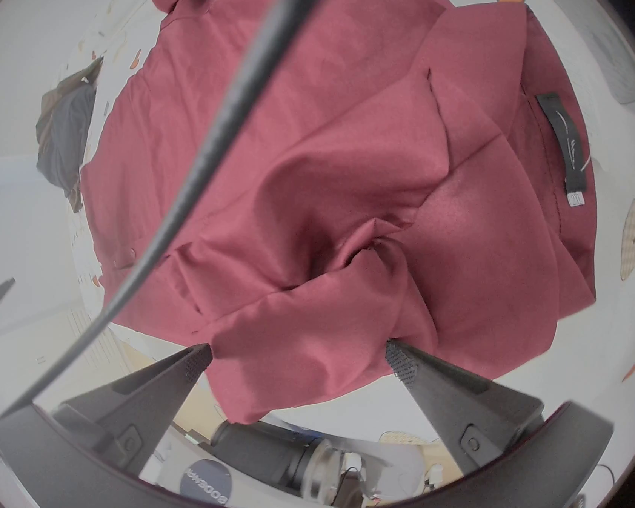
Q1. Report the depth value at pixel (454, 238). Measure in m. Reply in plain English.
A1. Looking through the camera, pixel (454, 238) is about 0.088 metres away.

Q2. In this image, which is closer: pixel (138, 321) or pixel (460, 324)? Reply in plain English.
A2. Out of pixel (138, 321) and pixel (460, 324), closest to the camera is pixel (460, 324).

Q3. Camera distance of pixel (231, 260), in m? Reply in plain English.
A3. In this image, the depth of pixel (231, 260) is roughly 0.098 metres.

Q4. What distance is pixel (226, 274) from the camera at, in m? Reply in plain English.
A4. The estimated depth of pixel (226, 274) from the camera is 0.100 metres.

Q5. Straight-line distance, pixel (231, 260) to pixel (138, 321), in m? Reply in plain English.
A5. The real-world distance between pixel (231, 260) and pixel (138, 321) is approximately 0.239 metres.

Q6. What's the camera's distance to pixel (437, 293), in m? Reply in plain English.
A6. From where the picture was taken, pixel (437, 293) is about 0.096 metres away.

